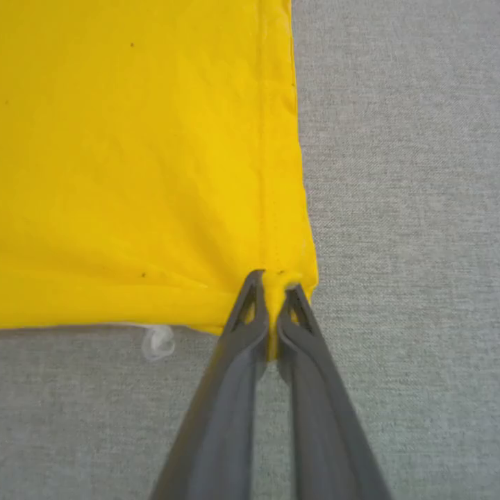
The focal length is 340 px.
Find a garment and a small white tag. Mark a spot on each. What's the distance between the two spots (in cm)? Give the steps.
Garment: pixel (91, 173), depth: about 14.6 cm
Small white tag: pixel (157, 342), depth: about 12.6 cm
Offset in the image plane: about 7.5 cm
Depth offset = 14.6 - 12.6 = 2.0 cm
Distance = sqrt(offset in the image plane^2 + depth offset^2) = sqrt(7.5^2 + 2.0^2) = 7.8 cm
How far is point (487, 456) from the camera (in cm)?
11.1
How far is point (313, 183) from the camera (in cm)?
14.5
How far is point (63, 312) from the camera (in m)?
0.126
